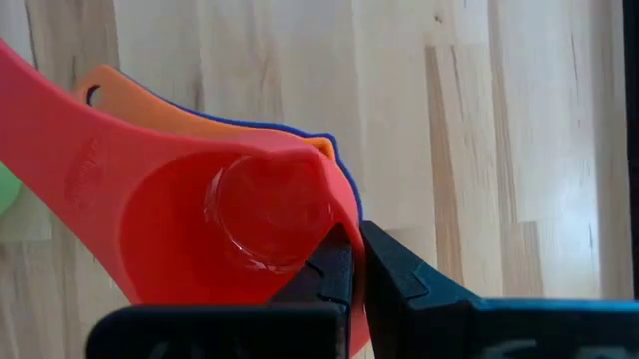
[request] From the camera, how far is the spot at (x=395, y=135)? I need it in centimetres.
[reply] 20.1
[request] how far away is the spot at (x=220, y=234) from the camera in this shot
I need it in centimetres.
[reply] 12.0
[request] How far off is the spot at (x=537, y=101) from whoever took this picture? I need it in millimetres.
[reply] 212
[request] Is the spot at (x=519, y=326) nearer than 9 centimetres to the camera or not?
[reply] Yes
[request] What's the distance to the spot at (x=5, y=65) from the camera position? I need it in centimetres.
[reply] 8.9
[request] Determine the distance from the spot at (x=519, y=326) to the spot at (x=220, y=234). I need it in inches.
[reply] 4.1
